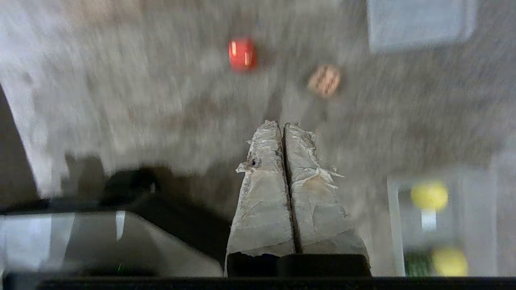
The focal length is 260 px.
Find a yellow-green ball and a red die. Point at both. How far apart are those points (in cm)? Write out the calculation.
Yellow-green ball: pixel (429, 192), depth ≈ 51.9 cm
Red die: pixel (240, 47), depth ≈ 49.4 cm
Gap in the image plane ≈ 47.4 cm
Depth gap = 51.9 - 49.4 = 2.5 cm
Straight-line distance = √(gap in the image plane² + depth gap²) = √(47.4² + 2.5²) = 47.5 cm
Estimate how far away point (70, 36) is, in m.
0.572
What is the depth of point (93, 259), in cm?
39.2
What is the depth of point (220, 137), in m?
0.593
